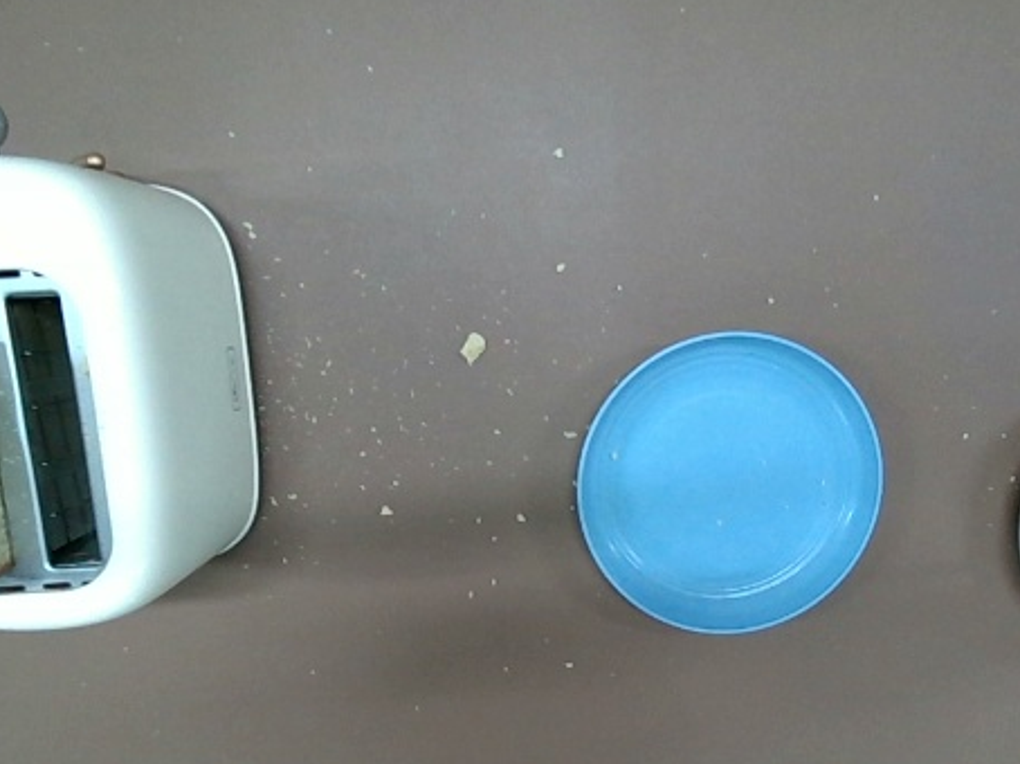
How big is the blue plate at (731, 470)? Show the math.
Real span: about 20.0 cm
Edges: (578, 483), (881, 483)
Span in pixels = 881 - 578 = 303 px
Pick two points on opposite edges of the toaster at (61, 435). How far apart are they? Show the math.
Real span: about 21.6 cm
Edges: (22, 158), (89, 623)
Span in pixels = sqrt((89 - 22)^2 + (623 - 158)^2) = 470 px
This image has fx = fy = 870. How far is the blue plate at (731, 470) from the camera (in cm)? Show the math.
Distance from the camera = focal length * real span / span in pixels = 870 * 20.0 / 303 = 57.4 cm
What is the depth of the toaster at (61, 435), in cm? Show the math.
Distance from the camera = focal length * real span / span in pixels = 870 * 21.6 / 470 = 40.0 cm
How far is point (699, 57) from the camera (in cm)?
53.6
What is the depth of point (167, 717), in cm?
60.0
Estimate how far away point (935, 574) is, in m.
0.604
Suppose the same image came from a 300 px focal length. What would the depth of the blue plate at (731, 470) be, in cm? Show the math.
Distance from the camera = focal length * real span / span in pixels = 300 * 20.0 / 303 = 19.8 cm
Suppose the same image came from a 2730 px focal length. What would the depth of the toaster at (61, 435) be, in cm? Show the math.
Distance from the camera = focal length * real span / span in pixels = 2730 * 21.6 / 470 = 125.5 cm
